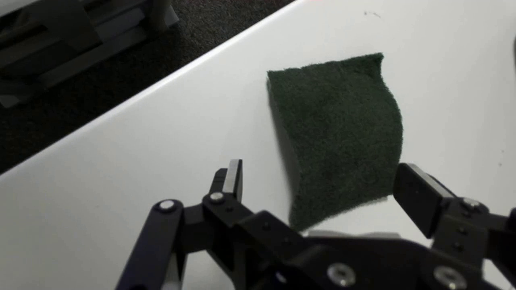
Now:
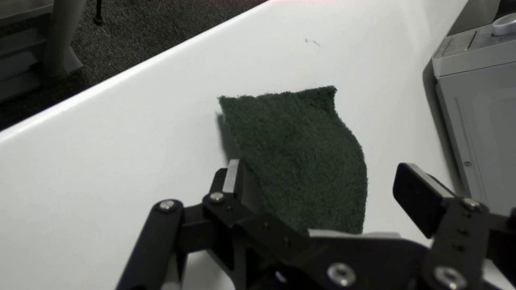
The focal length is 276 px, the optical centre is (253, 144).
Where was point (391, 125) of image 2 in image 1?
[456, 94]
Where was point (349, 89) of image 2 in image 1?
[406, 56]
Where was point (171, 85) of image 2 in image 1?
[236, 58]
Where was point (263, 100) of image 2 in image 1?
[305, 71]
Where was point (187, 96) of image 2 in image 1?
[247, 66]
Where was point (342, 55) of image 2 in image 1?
[404, 22]
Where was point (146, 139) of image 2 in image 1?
[217, 97]
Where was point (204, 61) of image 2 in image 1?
[263, 37]
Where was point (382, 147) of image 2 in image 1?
[439, 116]
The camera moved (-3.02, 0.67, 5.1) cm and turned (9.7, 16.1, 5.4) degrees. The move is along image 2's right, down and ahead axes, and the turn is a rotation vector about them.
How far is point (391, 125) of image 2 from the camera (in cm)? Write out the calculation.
Match in image 1: (456, 94)
Lens distortion: small
Corrected for the turn = (456, 94) rotated by (-9.7, -16.1, -5.4) degrees = (350, 132)
Parallax in x = 350 - 391 = -41 px
Pixels from centre = 350 - 253 = 97 px
Depth = (focal length * move right - pixels from centre * move ahead) / parallax = (276 * (-3.02) - 97 * 5.1) / (-41) = (-833.52 - 494.7) / (-41) = -1328.22 / (-41) = 32.4 cm
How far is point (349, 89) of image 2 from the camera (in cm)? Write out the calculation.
Match in image 1: (406, 56)
Lens distortion: small
Corrected for the turn = (406, 56) rotated by (-9.7, -16.1, -5.4) degrees = (307, 103)
Parallax in x = 307 - 349 = -42 px
Pixels from centre = 307 - 253 = 54 px
Depth = (focal length * move right - pixels from centre * move ahead) / parallax = (276 * (-3.02) - 54 * 5.1) / (-42) = (-833.52 - 275.4) / (-42) = -1108.92 / (-42) = 26.4 cm
